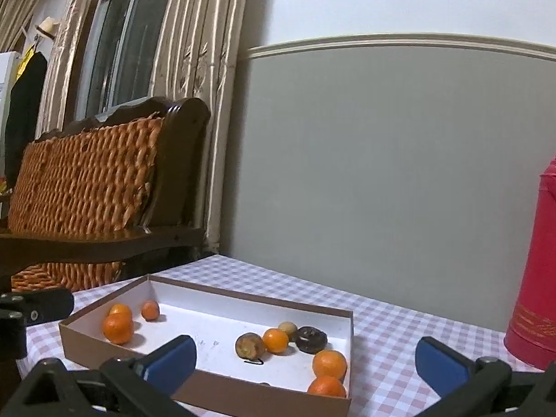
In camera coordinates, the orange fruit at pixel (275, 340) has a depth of 41.5 cm.
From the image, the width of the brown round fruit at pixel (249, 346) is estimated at 3.6 cm.
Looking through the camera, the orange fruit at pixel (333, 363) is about 36.2 cm away.
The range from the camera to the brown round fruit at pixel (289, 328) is 45.4 cm.
